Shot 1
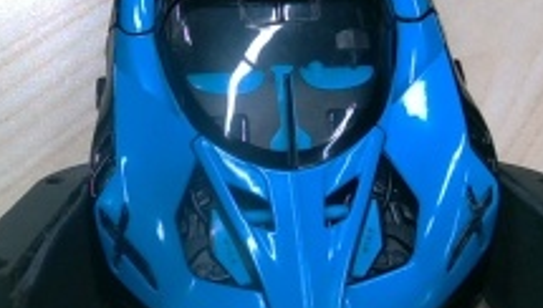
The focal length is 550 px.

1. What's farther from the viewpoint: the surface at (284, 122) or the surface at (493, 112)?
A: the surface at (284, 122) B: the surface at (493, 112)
B
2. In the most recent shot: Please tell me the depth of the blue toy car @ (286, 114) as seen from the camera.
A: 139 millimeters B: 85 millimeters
B
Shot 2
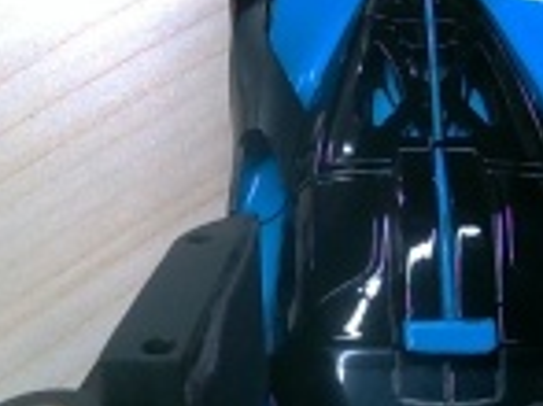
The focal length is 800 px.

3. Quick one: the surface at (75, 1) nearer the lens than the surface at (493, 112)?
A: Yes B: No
B
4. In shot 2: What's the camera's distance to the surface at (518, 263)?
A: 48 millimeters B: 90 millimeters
B
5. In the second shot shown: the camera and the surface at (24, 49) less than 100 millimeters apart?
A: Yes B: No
B
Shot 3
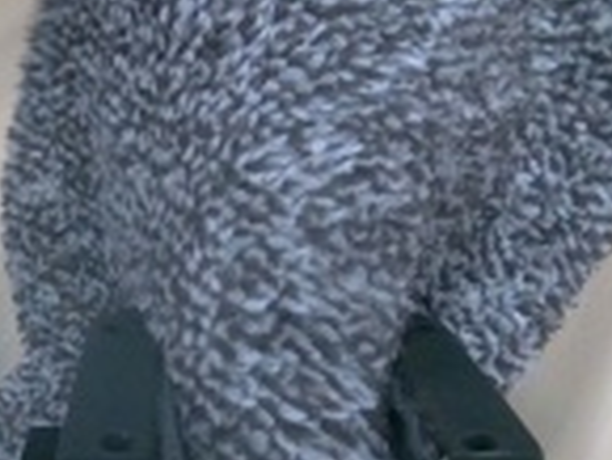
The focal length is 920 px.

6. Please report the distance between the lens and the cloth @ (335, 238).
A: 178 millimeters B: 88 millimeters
B
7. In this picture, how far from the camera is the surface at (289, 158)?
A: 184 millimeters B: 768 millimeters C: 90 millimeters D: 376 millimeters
C
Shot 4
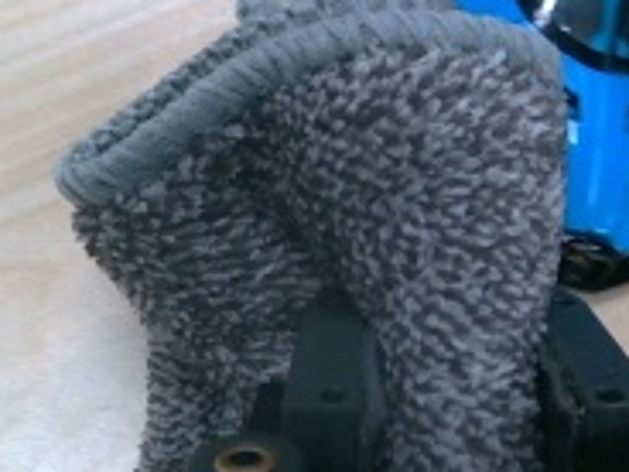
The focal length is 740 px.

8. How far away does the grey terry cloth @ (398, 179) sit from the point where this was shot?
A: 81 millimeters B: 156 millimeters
A
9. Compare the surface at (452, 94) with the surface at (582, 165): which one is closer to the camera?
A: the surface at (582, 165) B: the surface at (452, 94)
B
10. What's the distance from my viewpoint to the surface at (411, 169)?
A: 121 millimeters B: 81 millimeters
B
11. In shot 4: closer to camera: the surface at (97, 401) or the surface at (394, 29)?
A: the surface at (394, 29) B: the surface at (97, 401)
A
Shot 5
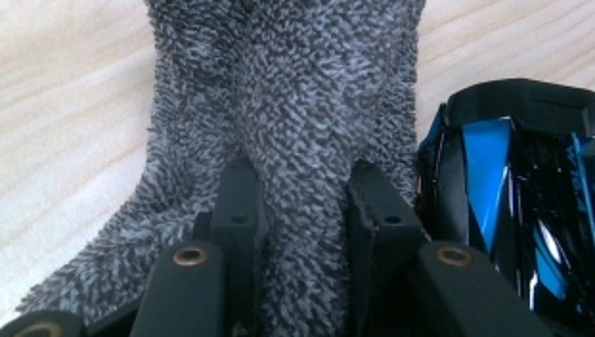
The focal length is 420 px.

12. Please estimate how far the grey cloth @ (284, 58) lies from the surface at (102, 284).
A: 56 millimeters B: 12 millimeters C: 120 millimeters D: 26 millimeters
A
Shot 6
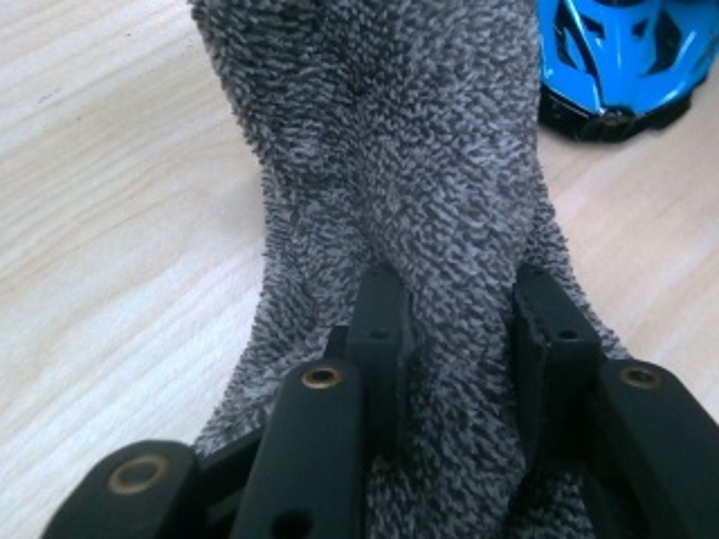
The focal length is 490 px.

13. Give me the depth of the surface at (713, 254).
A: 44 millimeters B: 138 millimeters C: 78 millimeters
B
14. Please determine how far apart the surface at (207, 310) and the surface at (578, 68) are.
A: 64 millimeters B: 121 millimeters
B
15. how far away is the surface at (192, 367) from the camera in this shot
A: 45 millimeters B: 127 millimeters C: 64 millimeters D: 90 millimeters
B
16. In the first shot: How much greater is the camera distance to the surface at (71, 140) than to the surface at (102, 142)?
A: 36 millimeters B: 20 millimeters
A
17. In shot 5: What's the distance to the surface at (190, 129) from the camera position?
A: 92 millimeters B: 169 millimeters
A
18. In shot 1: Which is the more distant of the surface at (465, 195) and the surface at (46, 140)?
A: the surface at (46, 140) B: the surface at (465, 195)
A
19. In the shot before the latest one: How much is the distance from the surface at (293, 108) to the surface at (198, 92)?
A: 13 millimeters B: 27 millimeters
B
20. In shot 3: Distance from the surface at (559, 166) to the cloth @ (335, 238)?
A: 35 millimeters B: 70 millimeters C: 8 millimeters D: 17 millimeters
A
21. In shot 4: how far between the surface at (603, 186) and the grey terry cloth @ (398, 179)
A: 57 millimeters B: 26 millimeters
A
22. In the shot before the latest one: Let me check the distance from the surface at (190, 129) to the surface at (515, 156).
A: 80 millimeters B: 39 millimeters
A
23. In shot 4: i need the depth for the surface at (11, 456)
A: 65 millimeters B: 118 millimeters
B
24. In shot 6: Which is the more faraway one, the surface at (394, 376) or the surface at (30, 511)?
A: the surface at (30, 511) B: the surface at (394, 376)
A
